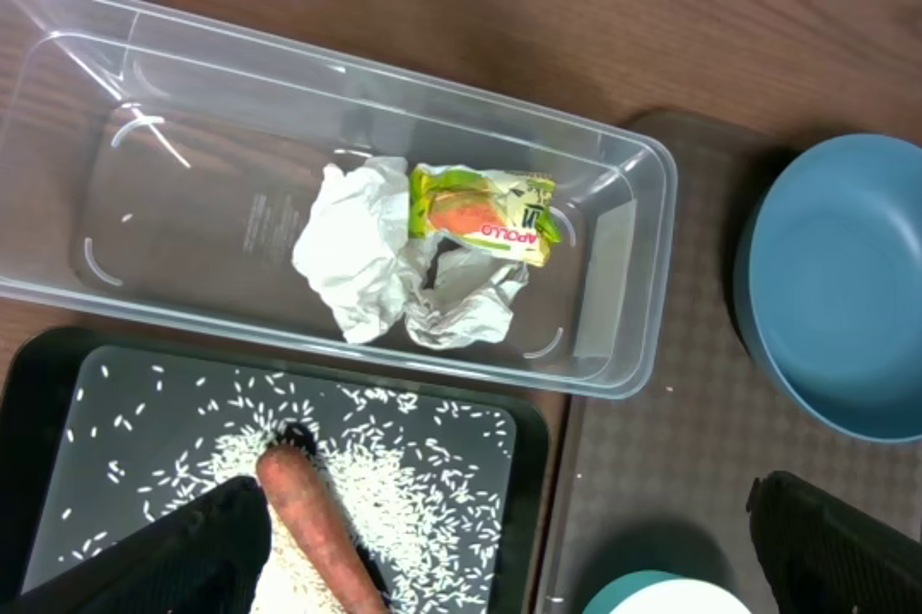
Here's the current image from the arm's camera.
left or right of the gripper, the black tray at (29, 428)?

left

Forward gap along the tool axis between gripper tips and the black tray? Round it.

approximately 6 inches

